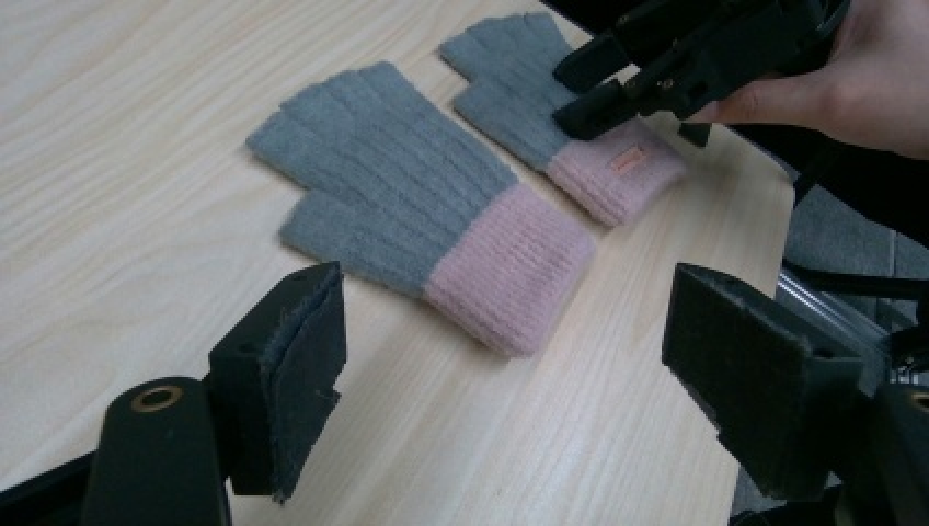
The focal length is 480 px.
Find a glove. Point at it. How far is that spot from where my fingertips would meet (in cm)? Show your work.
Where the fingertips would meet: pixel (505, 294), depth ≈ 11.4 cm
Glove: pixel (417, 211), depth ≈ 21.3 cm
Ahead = object depth - fingertip depth = 21.3 - 11.4 = 9.9 cm
Right of the fingertips ≈ -3.1 cm
Down from the fingertips ≈ -3.1 cm
Straight-line distance = sqrt(ahead^2 + right^2 + down^2) = sqrt(9.9^2 + (-3.1)^2 + (-3.1)^2) = 10.8 cm
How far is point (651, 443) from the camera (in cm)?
20.7
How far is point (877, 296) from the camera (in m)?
1.148
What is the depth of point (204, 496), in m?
0.050
